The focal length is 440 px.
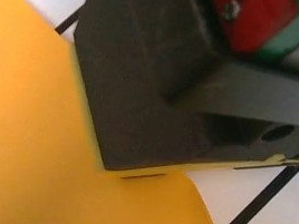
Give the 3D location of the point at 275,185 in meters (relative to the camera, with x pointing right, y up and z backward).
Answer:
(0.039, -0.023, -0.134)

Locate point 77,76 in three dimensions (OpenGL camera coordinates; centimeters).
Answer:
(-1.7, 0.8, -11.1)

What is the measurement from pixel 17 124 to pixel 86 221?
1.79 inches

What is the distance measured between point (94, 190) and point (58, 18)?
71mm

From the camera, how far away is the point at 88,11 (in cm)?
10.6

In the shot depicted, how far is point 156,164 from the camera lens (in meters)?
0.09

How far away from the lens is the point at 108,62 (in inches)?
3.87

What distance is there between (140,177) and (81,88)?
0.158 feet

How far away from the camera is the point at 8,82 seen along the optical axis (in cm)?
17.5

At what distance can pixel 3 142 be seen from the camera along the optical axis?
16.7 centimetres

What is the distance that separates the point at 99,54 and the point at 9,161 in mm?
78

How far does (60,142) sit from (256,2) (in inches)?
4.99

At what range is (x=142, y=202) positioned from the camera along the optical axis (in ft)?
0.47

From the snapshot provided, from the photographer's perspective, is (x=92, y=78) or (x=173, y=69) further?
(x=92, y=78)

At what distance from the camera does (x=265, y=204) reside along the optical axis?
0.13 m

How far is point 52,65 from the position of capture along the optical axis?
0.17 meters

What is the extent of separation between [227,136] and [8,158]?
0.363 ft

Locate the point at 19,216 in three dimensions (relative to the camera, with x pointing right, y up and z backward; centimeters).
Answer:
(-4.3, -3.5, -15.4)

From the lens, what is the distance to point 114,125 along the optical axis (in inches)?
3.78

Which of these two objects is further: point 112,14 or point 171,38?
point 112,14

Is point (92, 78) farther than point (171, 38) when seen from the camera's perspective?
Yes
